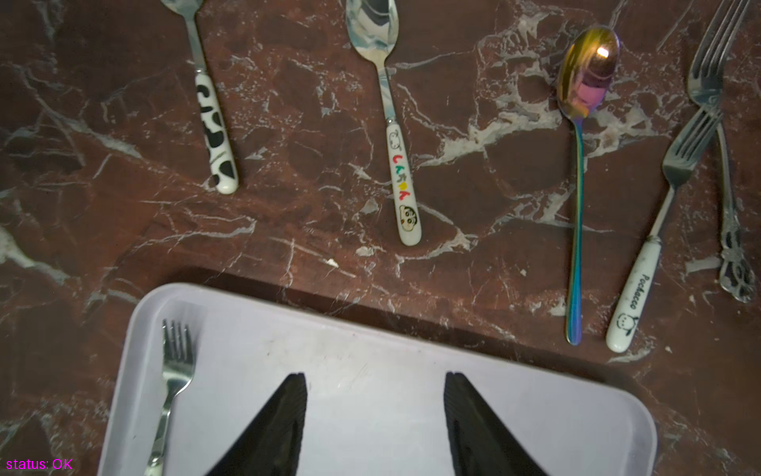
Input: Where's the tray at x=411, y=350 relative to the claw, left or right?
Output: right
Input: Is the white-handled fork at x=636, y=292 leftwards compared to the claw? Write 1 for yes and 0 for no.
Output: 0
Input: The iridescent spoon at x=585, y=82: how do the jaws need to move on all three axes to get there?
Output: right by 146 mm, up by 93 mm and forward by 150 mm
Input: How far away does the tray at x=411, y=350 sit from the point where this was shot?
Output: approximately 199 mm
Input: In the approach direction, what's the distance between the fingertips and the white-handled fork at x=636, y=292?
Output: approximately 95 mm
